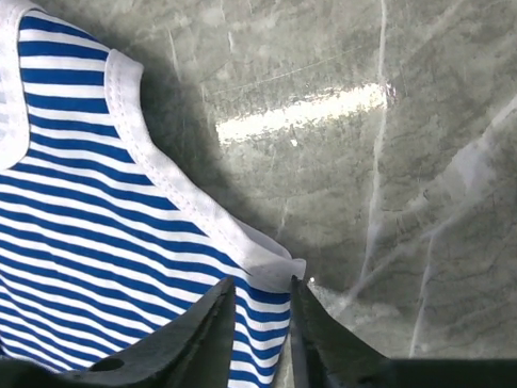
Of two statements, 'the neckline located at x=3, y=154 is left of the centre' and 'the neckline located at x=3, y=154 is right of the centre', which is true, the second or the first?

the first

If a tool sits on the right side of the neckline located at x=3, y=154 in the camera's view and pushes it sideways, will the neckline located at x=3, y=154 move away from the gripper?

yes

